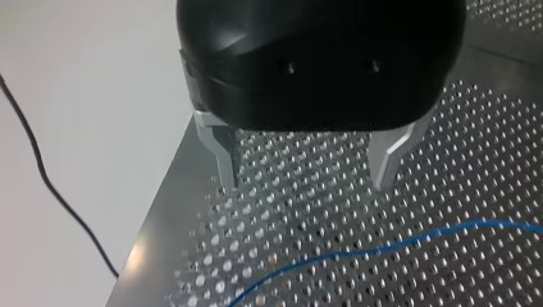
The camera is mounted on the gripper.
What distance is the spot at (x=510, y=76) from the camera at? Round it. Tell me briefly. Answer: Close to 52 centimetres.
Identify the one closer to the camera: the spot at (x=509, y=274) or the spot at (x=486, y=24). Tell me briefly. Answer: Looks like the spot at (x=509, y=274).
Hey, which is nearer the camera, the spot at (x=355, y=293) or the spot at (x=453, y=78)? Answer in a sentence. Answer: The spot at (x=355, y=293) is nearer.
